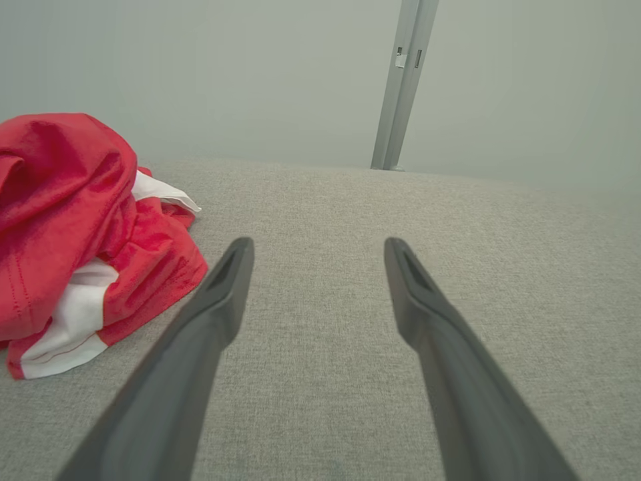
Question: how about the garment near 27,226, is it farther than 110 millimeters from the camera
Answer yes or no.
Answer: yes

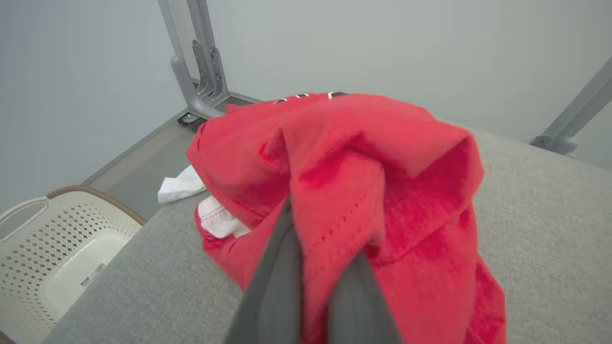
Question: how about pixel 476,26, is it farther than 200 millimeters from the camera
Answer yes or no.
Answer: yes

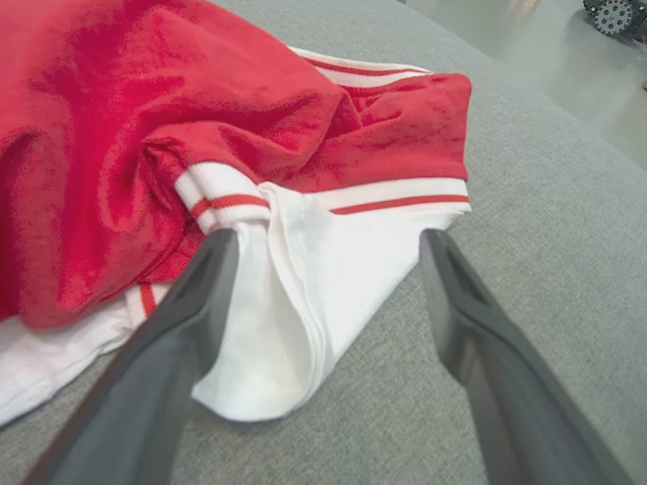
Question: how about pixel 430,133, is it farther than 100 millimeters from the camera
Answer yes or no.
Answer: yes

